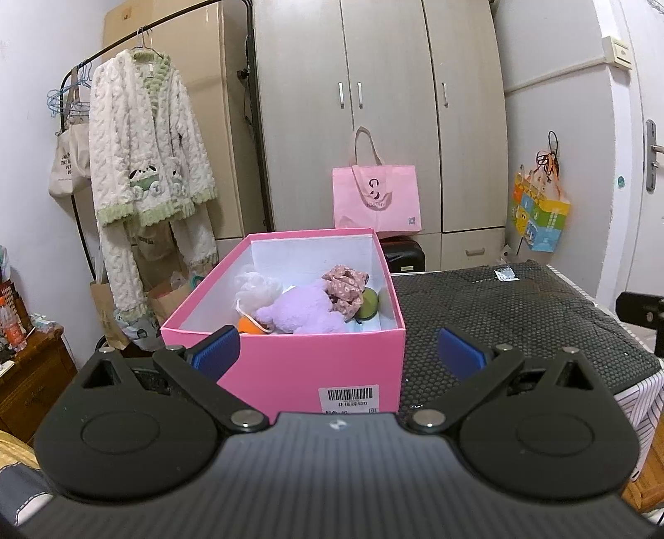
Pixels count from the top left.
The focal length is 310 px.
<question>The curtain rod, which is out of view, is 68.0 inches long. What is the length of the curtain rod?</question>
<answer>The curtain rod is 68.0 inches long.</answer>
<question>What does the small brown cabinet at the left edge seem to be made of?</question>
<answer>It seems to be made of wood.</answer>
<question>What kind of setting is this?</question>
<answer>A bedroom-like room indoors</answer>
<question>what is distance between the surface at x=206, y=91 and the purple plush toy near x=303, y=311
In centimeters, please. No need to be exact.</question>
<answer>119</answer>
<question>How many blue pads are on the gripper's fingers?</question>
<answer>Two</answer>
